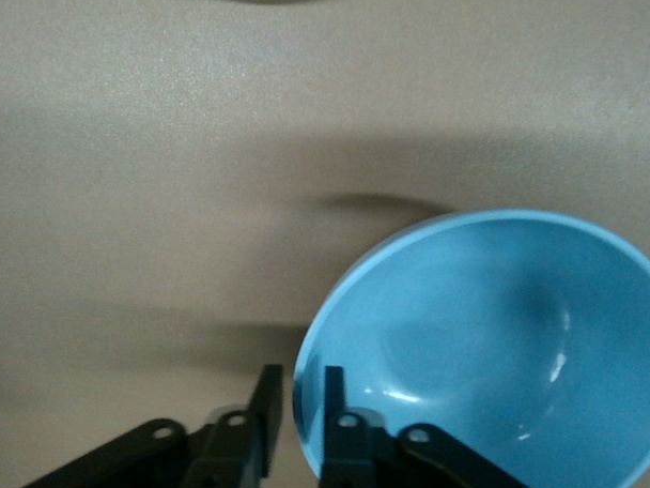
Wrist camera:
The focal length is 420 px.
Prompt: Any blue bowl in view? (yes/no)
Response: Yes

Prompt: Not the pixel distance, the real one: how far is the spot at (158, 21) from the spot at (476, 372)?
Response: Around 203 millimeters.

